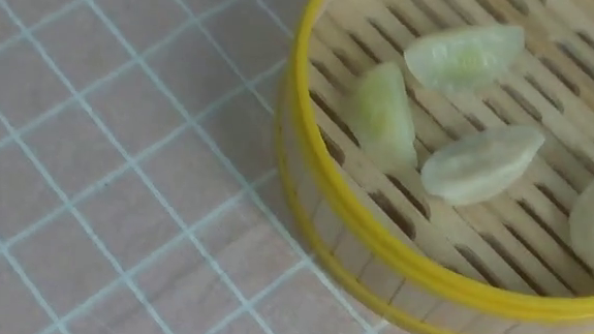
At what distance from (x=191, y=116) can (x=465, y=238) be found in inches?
6.14

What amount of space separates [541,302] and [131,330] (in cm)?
18.9

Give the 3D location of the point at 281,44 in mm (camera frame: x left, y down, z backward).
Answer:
(9, -68, -526)

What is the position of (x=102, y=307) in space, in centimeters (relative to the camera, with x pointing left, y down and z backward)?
(9.4, 6.8, -44.8)

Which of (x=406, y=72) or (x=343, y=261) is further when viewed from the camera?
(x=406, y=72)

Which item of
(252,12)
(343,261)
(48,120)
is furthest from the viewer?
(252,12)

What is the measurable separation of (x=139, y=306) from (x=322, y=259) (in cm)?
9.4

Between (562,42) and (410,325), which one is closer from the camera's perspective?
(410,325)

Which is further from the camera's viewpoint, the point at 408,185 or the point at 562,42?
the point at 562,42

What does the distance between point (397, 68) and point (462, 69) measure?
0.036 meters

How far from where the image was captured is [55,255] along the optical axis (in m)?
0.456

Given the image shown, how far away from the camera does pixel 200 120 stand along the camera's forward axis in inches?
19.65

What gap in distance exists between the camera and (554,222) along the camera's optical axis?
1.543 ft

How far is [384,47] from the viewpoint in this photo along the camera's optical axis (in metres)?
0.501

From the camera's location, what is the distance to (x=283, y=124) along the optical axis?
0.467 m

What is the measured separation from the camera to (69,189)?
47.2cm

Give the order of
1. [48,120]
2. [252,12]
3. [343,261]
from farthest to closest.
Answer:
[252,12] > [48,120] > [343,261]

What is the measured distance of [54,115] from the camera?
48.9 cm

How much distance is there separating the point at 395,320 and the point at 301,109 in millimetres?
113

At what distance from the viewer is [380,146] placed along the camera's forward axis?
464 mm

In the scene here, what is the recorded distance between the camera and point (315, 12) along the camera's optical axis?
461 mm

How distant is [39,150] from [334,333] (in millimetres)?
178

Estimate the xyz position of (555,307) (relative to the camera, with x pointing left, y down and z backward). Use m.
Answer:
(-0.111, 0.061, -0.410)
